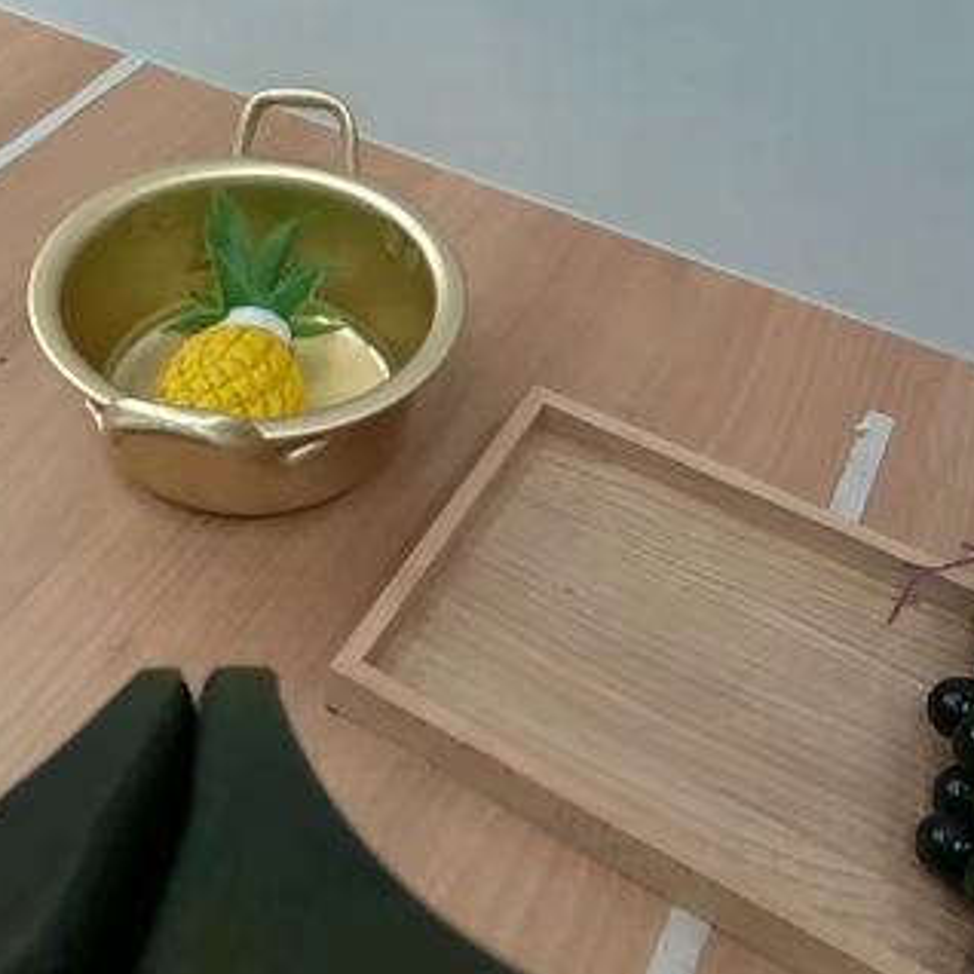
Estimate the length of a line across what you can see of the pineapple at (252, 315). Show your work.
Physical size ≈ 5.5 cm
Opposite edges: (193, 298), (310, 333)
Apparent size = √((310 - 193)² + (333 - 298)²) = 122 px
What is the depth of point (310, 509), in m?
0.47
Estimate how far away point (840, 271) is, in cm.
55.3
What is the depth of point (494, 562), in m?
0.44
